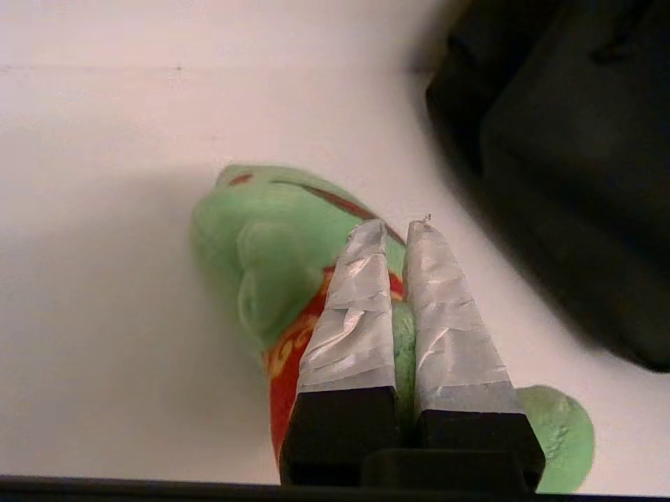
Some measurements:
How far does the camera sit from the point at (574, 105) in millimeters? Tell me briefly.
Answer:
The point at (574, 105) sits about 386 mm away.
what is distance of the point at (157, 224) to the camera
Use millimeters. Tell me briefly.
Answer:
303 mm from the camera.
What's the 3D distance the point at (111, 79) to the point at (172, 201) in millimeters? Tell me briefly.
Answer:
I'd say 154 mm.
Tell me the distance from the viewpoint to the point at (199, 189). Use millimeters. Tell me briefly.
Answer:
Around 337 mm.
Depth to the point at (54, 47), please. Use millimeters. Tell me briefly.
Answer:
347 mm or so.
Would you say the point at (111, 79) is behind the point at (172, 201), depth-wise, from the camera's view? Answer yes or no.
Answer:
Yes
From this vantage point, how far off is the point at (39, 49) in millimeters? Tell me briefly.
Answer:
Maybe 344 mm.
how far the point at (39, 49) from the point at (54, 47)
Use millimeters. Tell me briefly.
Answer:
I'd say 10 mm.
